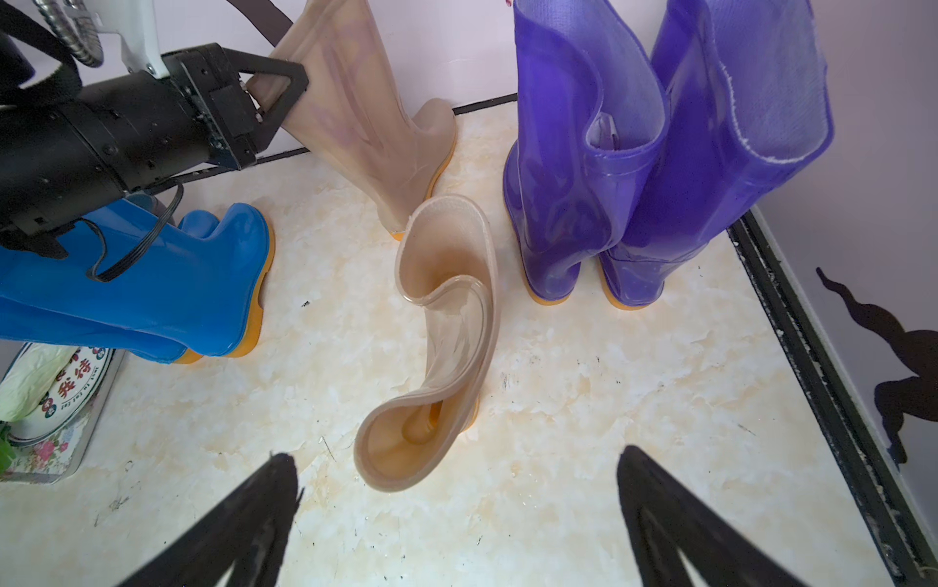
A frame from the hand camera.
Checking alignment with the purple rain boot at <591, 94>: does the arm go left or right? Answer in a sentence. To line up with the purple rain boot at <591, 94>, the gripper must shift right.
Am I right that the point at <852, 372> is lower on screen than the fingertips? No.
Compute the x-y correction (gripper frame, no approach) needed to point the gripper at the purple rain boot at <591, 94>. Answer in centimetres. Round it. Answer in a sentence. The sideways and vertical offset from the gripper's axis to the purple rain boot at <591, 94> is 8 cm to the right and 9 cm up.
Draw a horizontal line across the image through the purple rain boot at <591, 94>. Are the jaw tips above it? No.
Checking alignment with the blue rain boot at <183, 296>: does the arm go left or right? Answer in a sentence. To line up with the blue rain boot at <183, 296>, the gripper must shift left.
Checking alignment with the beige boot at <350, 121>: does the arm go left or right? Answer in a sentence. To line up with the beige boot at <350, 121>, the gripper must shift left.
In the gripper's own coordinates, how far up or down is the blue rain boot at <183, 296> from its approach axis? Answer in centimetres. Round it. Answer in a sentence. The up/down offset of the blue rain boot at <183, 296> from the tool axis, in the tool frame, is 10 cm down.
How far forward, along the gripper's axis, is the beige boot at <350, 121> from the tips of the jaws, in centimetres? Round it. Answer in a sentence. The approach depth from the fingertips to the beige boot at <350, 121> is about 29 cm.
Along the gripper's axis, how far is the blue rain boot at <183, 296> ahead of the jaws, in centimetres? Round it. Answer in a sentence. The axial distance from the jaws to the blue rain boot at <183, 296> is 27 cm.
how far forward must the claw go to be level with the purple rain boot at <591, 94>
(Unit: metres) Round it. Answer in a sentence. Only counting the approach direction, the purple rain boot at <591, 94> is forward of the fingertip plane by 0.16 m.
